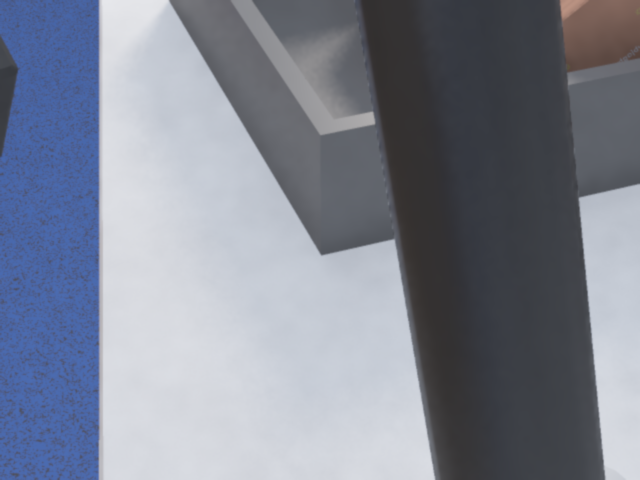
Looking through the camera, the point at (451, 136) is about 36.7 cm away.
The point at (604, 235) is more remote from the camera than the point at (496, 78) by 45.7 cm.
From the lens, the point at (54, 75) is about 277.0 cm away.
